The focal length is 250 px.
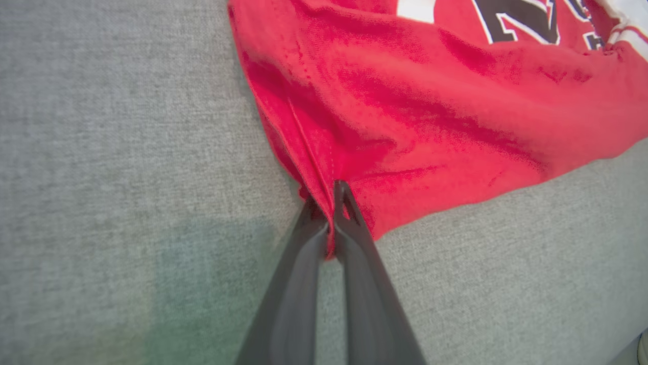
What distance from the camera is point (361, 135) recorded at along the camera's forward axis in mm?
100

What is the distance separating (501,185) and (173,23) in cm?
15.9

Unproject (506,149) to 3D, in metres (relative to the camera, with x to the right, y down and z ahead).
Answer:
(0.093, -0.017, 0.124)

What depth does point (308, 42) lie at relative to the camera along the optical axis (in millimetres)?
97

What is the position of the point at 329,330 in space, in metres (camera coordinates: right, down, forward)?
(0.002, 0.054, 0.091)

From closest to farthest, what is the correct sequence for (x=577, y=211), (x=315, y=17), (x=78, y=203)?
(x=78, y=203), (x=315, y=17), (x=577, y=211)

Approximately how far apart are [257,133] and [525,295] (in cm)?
14.9

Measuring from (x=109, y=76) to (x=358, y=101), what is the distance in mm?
89

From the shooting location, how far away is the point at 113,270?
2.87 inches

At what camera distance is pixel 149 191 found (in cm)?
7.8

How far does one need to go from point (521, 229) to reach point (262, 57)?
0.473 ft

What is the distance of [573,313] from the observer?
136 mm

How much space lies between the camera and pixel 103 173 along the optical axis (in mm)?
74

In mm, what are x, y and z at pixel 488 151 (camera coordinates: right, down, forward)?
(82, -16, 122)

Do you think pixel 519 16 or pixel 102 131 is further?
pixel 519 16

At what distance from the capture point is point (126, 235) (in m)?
0.075

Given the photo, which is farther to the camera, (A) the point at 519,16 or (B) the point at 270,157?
(A) the point at 519,16

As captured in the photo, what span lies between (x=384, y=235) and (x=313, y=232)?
0.122ft

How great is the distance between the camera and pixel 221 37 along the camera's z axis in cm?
9.0

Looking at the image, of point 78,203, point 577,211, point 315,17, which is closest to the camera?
point 78,203

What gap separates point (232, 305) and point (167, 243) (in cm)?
2.9

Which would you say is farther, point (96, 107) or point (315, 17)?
point (315, 17)

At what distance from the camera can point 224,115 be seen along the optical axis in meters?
0.087
